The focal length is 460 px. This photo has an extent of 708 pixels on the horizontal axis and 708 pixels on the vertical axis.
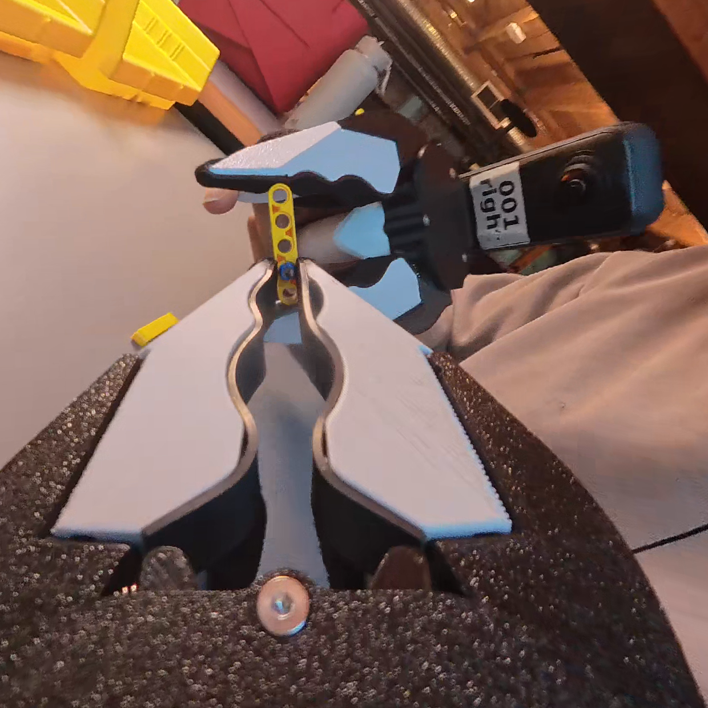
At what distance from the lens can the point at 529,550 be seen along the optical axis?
68 mm

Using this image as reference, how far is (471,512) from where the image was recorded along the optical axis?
0.234ft

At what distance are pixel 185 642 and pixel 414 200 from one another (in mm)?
198

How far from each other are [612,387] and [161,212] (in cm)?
34.4

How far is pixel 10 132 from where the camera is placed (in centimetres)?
26.2

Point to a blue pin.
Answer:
(286, 271)

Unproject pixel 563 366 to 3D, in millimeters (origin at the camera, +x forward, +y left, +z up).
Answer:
(317, -131, -5)

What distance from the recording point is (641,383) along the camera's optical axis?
277mm

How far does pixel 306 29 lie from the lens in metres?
0.896

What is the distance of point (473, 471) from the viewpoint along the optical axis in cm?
7.7

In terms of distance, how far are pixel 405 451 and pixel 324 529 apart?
0.063ft

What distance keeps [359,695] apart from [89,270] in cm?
25.6

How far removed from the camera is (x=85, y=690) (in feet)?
0.149

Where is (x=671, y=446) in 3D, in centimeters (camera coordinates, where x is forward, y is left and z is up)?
(23.8, -14.3, -4.0)

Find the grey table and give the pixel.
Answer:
[15,241]

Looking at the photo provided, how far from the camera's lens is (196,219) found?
40.8cm
